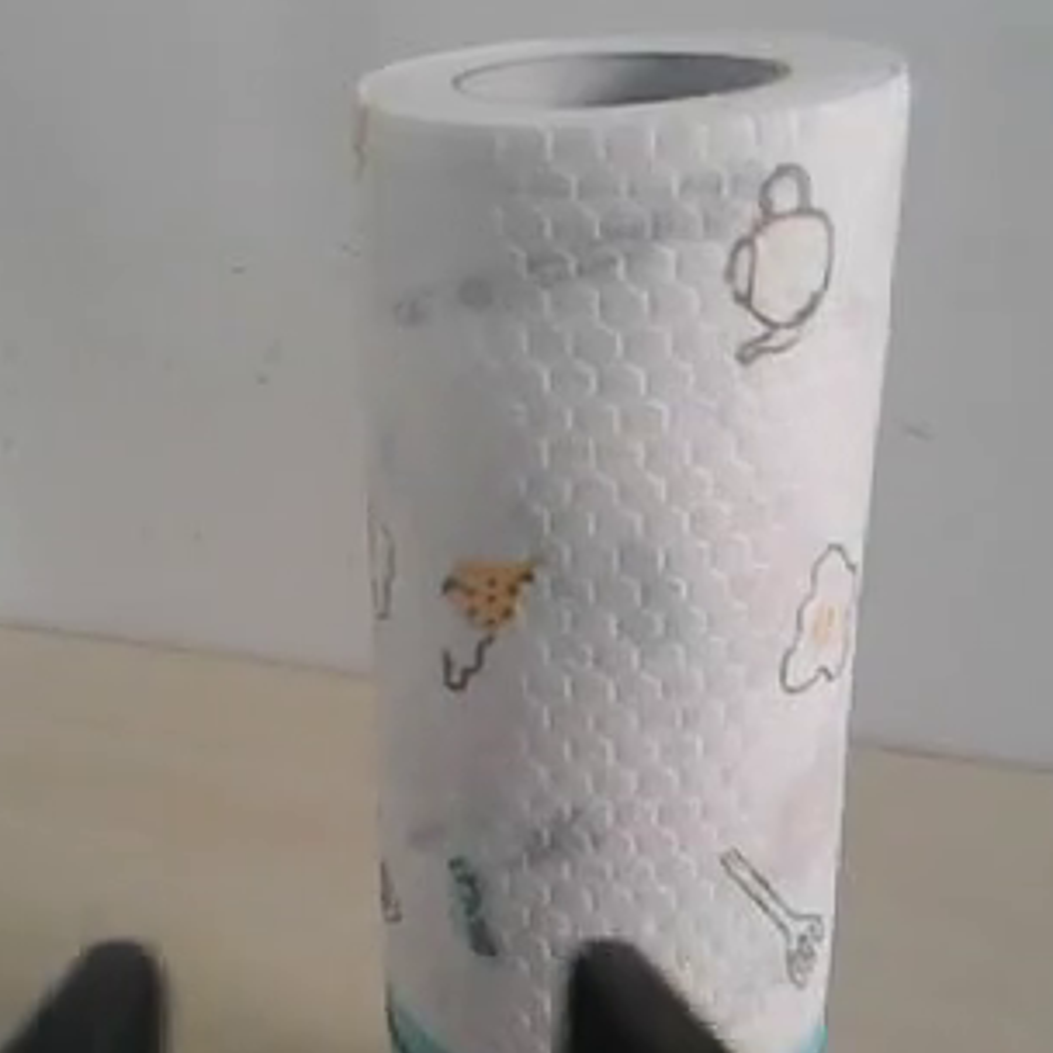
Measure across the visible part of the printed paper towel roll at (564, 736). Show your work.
Actual size ≈ 7.7 cm
Opposite edges: (379, 736), (843, 736)
Size in the image = 843 - 379 = 464 px
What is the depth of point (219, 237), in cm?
55.4
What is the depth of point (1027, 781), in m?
0.516
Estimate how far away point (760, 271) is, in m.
0.236
